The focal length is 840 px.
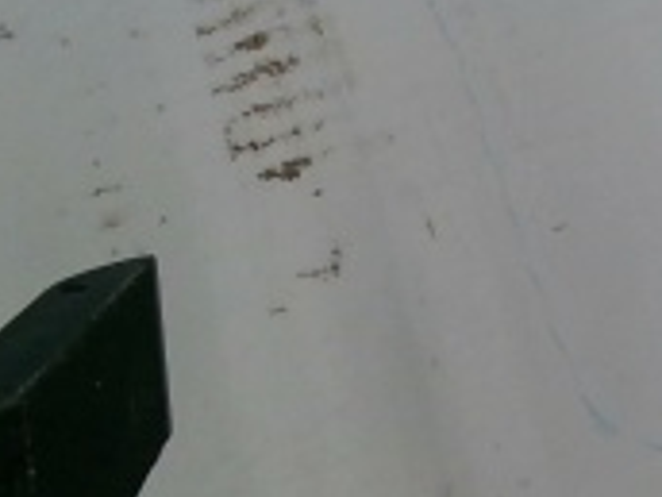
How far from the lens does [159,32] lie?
0.27m

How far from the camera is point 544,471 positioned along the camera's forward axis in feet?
0.76

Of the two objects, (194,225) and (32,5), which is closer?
(194,225)

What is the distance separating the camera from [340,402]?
23.9 cm

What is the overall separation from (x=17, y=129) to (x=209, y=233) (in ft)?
0.23

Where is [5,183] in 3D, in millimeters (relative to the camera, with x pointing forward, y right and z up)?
(261, -97, 20)

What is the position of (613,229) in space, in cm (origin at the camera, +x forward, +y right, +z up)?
(25.1, 8.7, 0.6)

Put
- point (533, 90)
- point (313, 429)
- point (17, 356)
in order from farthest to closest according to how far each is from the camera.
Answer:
point (533, 90) → point (313, 429) → point (17, 356)

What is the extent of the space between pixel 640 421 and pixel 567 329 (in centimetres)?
3.4

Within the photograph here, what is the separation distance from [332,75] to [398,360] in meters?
0.09

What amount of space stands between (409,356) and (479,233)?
0.04 m

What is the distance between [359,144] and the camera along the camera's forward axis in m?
0.26

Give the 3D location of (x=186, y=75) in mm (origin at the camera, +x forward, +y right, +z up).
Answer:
(270, -45, 55)

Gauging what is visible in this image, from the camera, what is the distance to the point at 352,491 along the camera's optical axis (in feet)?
0.76

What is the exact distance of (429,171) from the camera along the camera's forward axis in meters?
0.26

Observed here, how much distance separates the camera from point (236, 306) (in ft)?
0.81

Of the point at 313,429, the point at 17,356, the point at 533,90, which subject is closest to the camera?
the point at 17,356

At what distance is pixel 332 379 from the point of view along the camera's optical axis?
24.1 cm

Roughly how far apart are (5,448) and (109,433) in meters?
0.02

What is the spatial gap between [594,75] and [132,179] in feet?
0.49

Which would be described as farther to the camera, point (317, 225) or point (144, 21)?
point (144, 21)

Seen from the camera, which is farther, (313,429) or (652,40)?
(652,40)

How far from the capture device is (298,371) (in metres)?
0.24
